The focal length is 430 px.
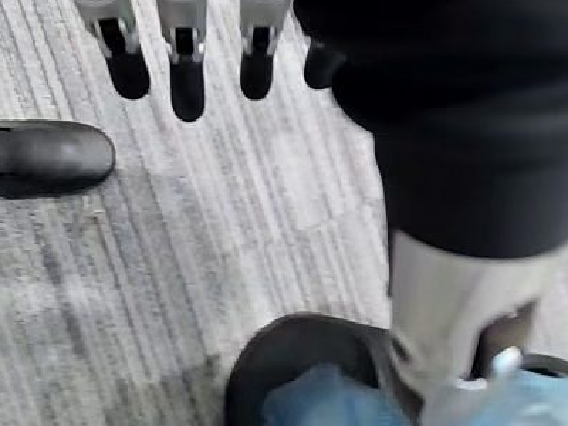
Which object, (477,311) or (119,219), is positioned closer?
(477,311)

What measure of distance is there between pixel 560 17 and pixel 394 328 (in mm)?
55

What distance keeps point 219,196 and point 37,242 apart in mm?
175

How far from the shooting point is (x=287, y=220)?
46.5 cm

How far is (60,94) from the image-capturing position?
370 millimetres

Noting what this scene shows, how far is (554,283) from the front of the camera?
0.626 metres

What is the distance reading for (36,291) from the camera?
0.360 m

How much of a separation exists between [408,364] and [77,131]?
13.70 inches

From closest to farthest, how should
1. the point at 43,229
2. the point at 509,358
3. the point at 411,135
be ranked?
the point at 411,135 < the point at 509,358 < the point at 43,229

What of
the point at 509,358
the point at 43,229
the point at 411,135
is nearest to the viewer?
the point at 411,135

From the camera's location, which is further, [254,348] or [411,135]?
[254,348]

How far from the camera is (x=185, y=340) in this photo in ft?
1.352

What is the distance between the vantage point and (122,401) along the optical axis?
386 mm

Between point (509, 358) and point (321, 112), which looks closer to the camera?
point (509, 358)

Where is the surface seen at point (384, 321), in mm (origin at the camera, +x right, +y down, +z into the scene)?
(110, 120, 508)

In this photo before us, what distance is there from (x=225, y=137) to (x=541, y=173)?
40.3cm

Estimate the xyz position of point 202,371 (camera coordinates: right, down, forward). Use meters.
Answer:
(-0.080, 0.152, 0.418)

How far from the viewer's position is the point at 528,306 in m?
0.069

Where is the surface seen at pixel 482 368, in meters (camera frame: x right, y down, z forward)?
(0.032, 0.025, 0.077)

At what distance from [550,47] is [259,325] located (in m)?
0.425

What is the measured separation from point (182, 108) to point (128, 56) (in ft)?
0.111

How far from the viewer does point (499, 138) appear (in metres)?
0.051

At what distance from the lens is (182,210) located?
416 millimetres
